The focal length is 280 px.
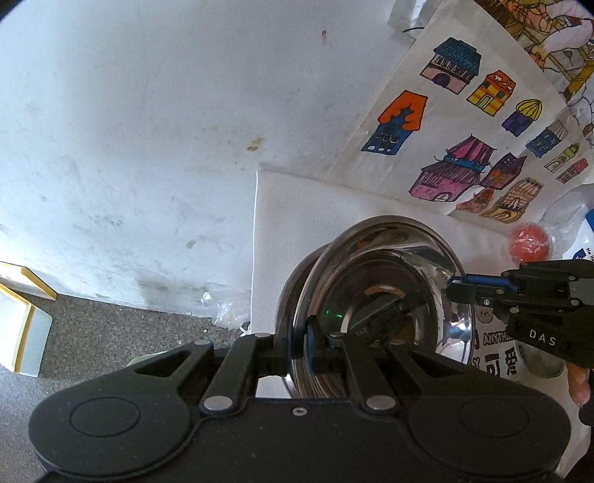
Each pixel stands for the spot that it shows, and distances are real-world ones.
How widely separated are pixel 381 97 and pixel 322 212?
0.402 ft

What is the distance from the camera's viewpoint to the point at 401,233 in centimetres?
19.0

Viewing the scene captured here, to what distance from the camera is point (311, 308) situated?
165mm

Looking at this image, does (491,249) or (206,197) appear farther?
(491,249)

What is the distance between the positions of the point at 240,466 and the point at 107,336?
0.86m

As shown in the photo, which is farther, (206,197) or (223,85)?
(206,197)

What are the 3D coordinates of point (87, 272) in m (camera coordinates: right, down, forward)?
(-0.485, 0.038, 0.496)

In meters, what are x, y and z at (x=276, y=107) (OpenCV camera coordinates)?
(-0.020, -0.124, 0.208)

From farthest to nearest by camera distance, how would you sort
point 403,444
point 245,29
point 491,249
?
point 491,249 > point 245,29 > point 403,444

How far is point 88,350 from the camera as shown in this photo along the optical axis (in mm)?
618

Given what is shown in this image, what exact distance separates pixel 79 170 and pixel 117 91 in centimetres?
13.1

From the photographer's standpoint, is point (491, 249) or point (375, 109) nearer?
point (375, 109)

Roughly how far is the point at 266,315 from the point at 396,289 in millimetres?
100

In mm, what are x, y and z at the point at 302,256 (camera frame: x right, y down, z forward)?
(2, 1, 240)

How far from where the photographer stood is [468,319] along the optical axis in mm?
192

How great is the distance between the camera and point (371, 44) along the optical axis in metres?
0.15

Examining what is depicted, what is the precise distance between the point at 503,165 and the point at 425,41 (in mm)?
184

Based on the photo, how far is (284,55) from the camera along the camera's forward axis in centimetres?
16.5

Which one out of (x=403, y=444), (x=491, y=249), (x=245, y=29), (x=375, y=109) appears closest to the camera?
(x=403, y=444)

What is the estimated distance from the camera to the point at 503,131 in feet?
0.68

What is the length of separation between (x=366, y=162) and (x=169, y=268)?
39.3 centimetres

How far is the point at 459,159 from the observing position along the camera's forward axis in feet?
0.82

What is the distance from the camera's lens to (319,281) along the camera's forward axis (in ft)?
0.56
